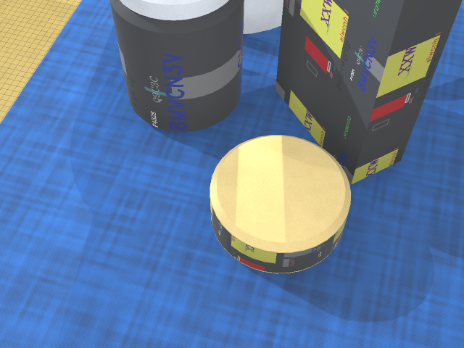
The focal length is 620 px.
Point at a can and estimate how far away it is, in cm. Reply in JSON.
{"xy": [279, 203], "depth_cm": 36.3}
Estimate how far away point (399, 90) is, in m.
0.349
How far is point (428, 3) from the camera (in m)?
0.300
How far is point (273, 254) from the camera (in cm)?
35.2
